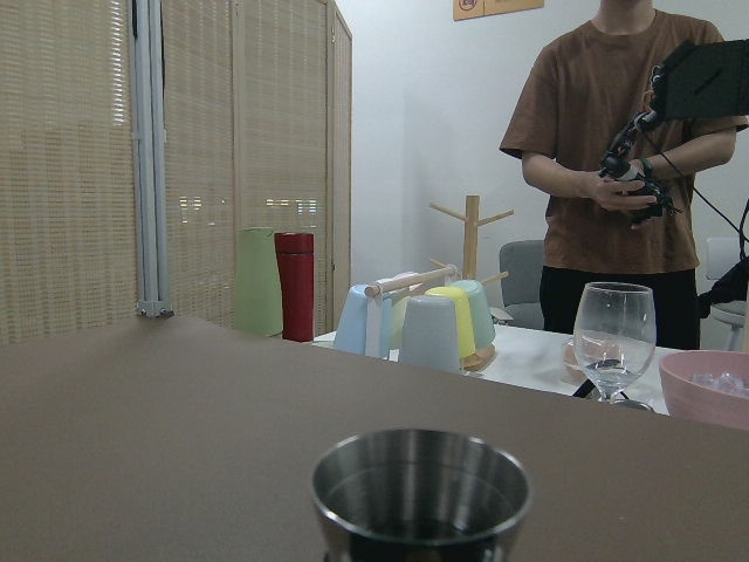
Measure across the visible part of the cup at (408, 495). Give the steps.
Real span ≈ 8.1 cm
Edge pixels: (311, 495), (531, 495)
Apparent span = 531 - 311 = 220 px
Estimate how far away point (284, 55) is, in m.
1.727
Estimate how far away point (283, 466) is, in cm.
35.9
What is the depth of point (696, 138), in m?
1.226
